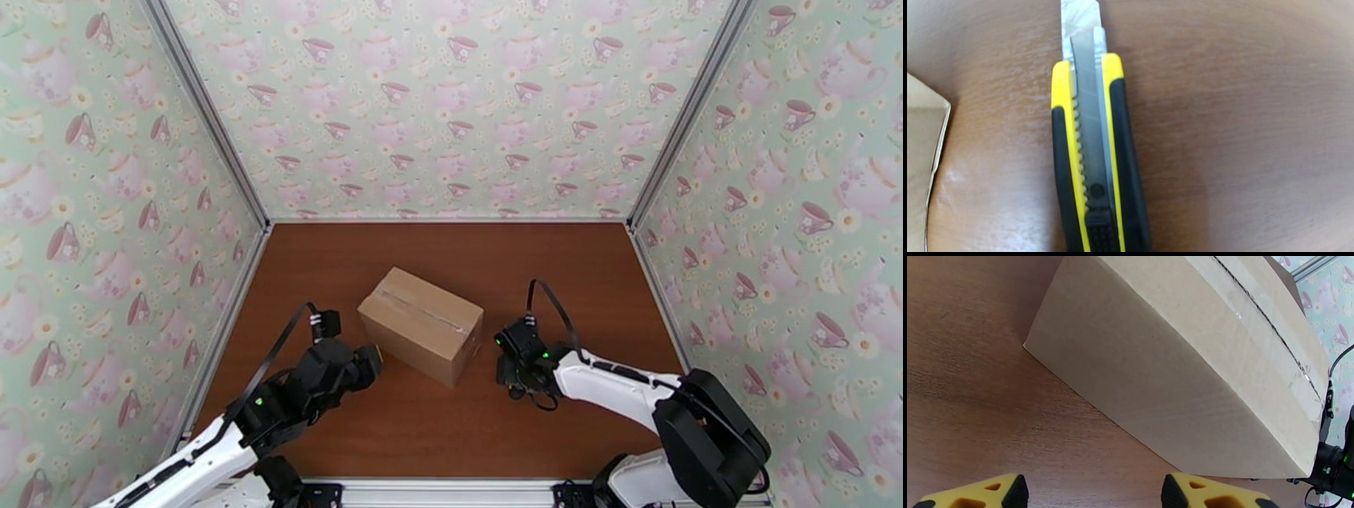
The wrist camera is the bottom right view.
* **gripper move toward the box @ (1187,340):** Right 1.6 in, up 1.3 in, forward 2.0 in
